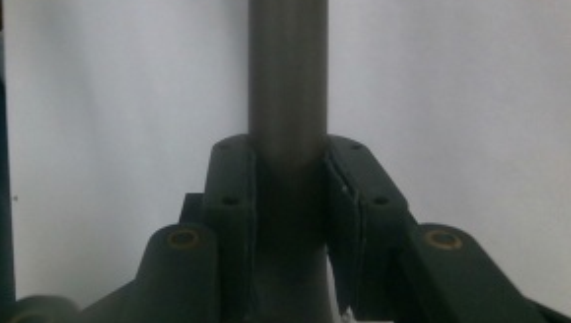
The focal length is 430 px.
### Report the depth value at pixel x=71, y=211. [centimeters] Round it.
approx. 17 centimeters

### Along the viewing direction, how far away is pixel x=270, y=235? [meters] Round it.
approx. 0.09 meters

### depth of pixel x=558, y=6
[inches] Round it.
approx. 6 inches

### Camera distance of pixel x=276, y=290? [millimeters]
approx. 86 millimeters

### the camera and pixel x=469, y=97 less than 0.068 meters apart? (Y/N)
N

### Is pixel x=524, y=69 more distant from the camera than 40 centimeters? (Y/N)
N

